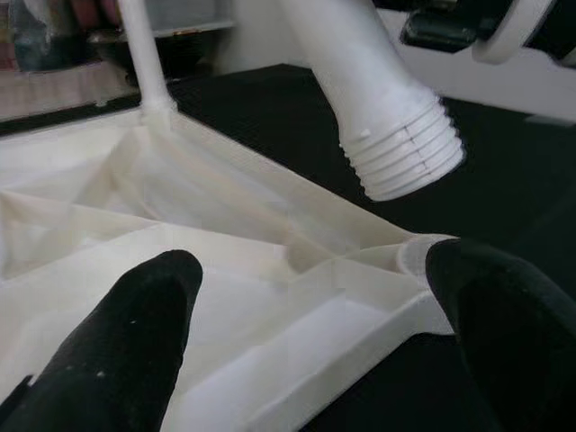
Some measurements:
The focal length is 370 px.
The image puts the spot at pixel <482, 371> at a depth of 3.0 inches.
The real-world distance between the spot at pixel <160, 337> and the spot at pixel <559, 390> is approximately 2.8 inches.
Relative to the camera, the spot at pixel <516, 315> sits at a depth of 2.6 inches.
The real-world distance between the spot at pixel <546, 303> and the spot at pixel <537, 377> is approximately 0.5 inches.
